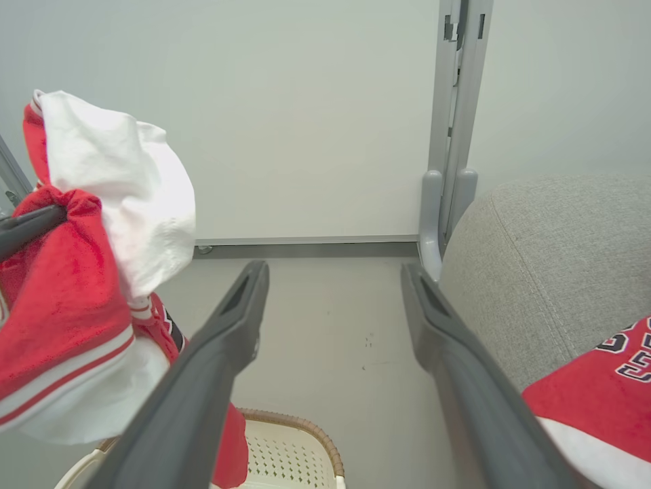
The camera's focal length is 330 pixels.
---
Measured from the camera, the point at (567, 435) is 19 centimeters away.
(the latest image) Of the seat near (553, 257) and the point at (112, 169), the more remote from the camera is the seat near (553, 257).
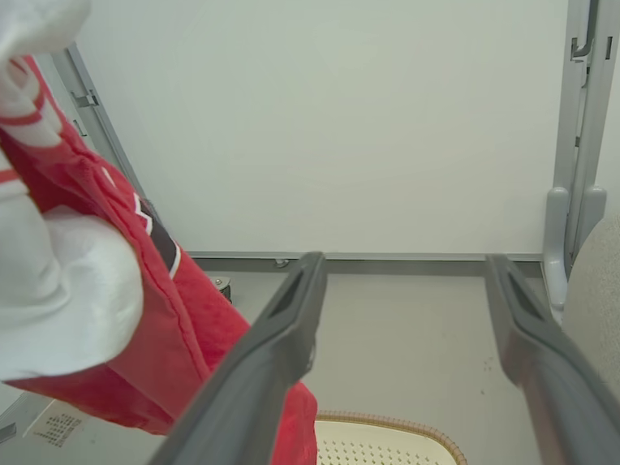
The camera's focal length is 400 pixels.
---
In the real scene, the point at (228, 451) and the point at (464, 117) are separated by 74 centimeters, point to point.
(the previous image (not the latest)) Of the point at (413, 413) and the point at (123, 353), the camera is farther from the point at (413, 413).
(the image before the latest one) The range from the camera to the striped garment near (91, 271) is 18 centimeters.
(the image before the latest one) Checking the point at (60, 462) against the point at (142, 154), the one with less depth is the point at (142, 154).
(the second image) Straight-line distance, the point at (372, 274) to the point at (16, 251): 90 centimeters.
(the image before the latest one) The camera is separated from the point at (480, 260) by 36 centimeters.
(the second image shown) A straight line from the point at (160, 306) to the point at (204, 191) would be 86 centimeters long.
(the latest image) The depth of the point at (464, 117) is 69 centimeters.
